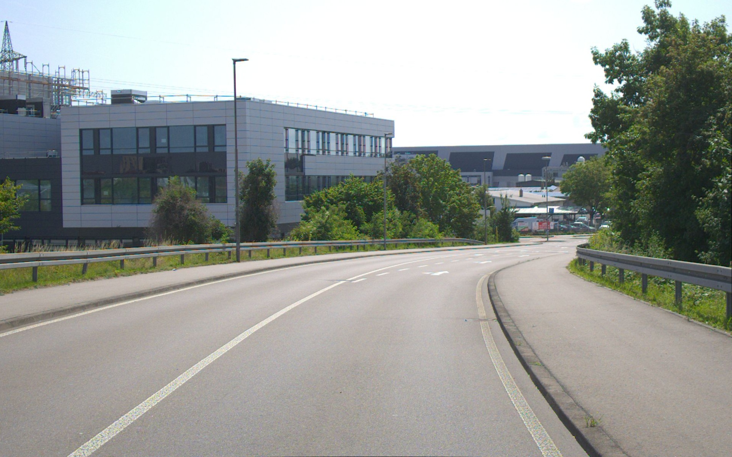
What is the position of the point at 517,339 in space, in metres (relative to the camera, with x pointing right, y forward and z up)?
(1.97, 16.81, -1.48)

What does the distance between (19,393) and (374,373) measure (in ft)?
11.7

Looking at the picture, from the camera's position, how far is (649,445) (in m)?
8.32

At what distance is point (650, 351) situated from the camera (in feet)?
46.1

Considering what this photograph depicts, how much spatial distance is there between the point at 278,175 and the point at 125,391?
6041 centimetres

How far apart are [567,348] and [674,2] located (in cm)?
3810

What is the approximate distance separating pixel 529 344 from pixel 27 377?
5796 mm

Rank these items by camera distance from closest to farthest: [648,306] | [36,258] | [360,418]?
[360,418] → [648,306] → [36,258]

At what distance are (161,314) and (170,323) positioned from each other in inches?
71.9

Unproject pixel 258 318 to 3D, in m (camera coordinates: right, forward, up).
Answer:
(-1.63, 20.24, -1.45)

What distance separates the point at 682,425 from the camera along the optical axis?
9.13 m

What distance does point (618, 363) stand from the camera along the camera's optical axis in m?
13.0

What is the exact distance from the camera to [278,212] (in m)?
71.4

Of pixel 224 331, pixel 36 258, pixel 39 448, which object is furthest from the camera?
pixel 36 258

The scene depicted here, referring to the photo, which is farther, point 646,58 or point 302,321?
point 646,58

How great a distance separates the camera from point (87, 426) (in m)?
9.43

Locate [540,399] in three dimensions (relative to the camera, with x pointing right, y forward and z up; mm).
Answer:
(1497, 11030, -1477)

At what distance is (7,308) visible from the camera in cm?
2032

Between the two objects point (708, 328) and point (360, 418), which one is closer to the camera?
point (360, 418)

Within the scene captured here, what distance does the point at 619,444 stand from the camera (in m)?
8.43

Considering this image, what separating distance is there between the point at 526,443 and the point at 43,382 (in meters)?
5.06

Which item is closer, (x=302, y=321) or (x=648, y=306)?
(x=302, y=321)

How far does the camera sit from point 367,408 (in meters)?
10.5
